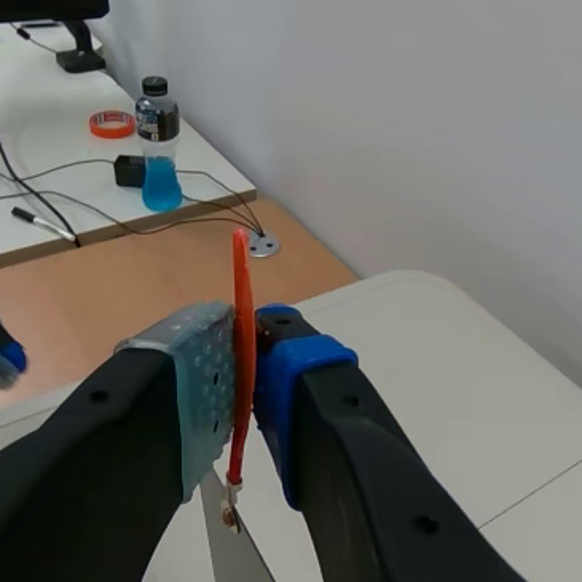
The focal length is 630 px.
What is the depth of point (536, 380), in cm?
58.5
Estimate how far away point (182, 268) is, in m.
0.98
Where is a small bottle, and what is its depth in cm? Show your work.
Location: (158, 121)
Endpoints: (156, 77), (159, 211)
Size in the image = sqrt((159 - 156)**2 + (211 - 77)**2) = 134 px
Actual size ~ 22.5 cm
Distance from the camera = focal length * actual size / size in the image = 630 * 22.5 / 134 = 105.8 cm
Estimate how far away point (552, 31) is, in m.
0.61
